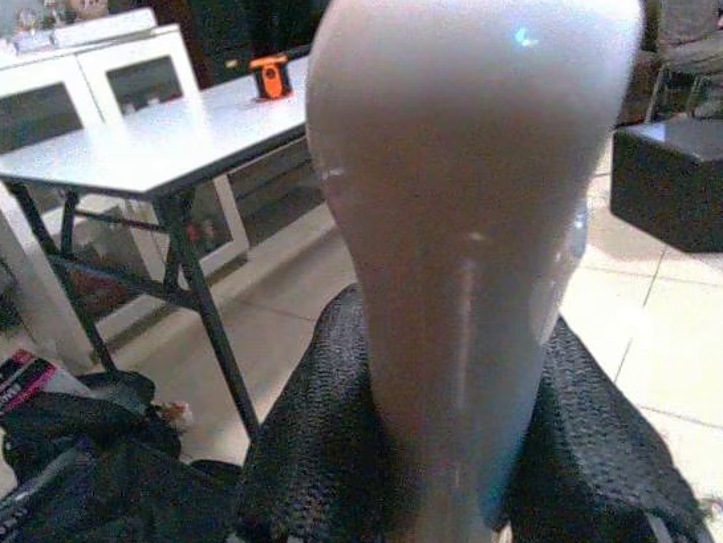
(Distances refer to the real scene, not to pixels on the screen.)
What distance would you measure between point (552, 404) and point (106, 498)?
983 mm

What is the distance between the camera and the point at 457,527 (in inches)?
2.69

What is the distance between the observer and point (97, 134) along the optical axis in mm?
1176

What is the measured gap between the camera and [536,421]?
0.065 metres

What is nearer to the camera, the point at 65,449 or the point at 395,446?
the point at 395,446

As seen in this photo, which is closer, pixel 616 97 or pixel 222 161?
pixel 616 97

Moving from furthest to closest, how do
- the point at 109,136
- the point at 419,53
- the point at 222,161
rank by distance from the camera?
the point at 109,136
the point at 222,161
the point at 419,53

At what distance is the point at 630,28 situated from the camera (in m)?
0.062

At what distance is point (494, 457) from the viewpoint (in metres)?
0.062

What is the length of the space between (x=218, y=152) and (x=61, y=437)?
56.8 centimetres

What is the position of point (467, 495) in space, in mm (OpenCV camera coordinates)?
(13, 27, 64)

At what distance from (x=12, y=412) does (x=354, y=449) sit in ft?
3.730

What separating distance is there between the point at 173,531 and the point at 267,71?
0.869 meters

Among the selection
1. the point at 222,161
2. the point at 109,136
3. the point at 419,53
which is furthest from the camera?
the point at 109,136

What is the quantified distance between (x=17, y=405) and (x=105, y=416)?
0.158 meters

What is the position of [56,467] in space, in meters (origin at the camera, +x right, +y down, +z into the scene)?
(-0.500, 0.323, 0.914)

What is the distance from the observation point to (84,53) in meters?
1.459

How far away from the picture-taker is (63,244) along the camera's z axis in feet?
3.867

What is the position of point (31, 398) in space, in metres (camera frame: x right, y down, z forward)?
(-0.591, 0.229, 1.001)

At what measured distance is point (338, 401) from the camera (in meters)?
0.064

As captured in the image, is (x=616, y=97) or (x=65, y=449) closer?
(x=616, y=97)

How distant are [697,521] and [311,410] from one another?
43 millimetres

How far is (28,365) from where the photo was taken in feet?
3.259
